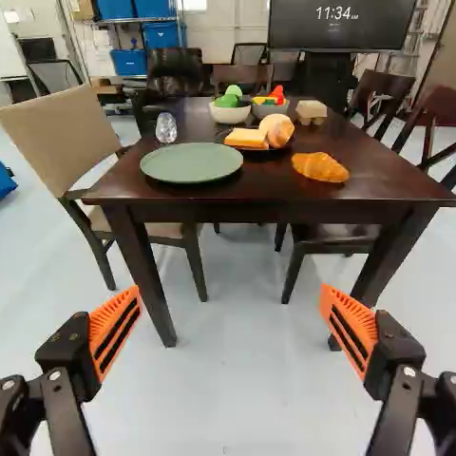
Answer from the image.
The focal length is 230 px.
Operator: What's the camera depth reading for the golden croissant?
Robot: Its depth is about 0.496 meters.
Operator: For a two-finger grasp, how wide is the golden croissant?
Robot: Around 0.065 meters, I'd say.
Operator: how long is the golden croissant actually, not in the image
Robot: Probably 0.113 meters.
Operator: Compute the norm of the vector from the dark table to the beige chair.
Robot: Somewhere around 0.779 meters.
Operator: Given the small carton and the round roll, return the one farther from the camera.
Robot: The small carton is further away.
